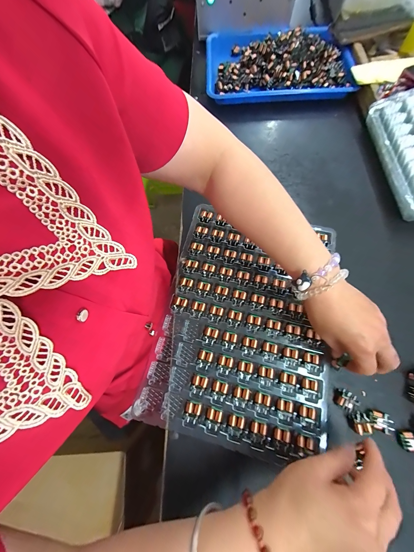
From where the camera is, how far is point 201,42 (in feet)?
1.76

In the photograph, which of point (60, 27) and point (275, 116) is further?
point (275, 116)

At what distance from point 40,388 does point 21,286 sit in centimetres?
7.7

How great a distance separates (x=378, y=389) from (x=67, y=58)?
44.5cm

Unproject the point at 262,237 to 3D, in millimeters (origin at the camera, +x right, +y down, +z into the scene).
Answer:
(64, -45, 235)

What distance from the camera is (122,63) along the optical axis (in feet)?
0.47

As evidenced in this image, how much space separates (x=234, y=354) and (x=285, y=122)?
0.51 meters

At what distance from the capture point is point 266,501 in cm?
18.0

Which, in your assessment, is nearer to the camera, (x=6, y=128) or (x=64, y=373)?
(x=6, y=128)

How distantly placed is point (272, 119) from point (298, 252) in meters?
0.41

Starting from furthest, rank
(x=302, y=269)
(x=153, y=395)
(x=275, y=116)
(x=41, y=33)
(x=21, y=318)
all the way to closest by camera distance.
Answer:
(x=275, y=116)
(x=153, y=395)
(x=302, y=269)
(x=21, y=318)
(x=41, y=33)

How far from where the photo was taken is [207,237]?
344 millimetres

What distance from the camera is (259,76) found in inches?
18.43

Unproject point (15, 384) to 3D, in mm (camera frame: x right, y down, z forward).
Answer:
(-133, 75, 142)

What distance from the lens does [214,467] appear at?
0.830 feet

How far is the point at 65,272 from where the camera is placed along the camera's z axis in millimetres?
155

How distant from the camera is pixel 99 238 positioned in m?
0.17

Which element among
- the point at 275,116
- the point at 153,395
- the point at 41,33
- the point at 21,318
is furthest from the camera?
the point at 275,116

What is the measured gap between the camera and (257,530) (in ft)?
0.55

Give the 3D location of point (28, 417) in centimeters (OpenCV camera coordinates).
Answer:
(-12.6, 10.0, 14.3)

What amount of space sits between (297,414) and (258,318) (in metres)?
0.12
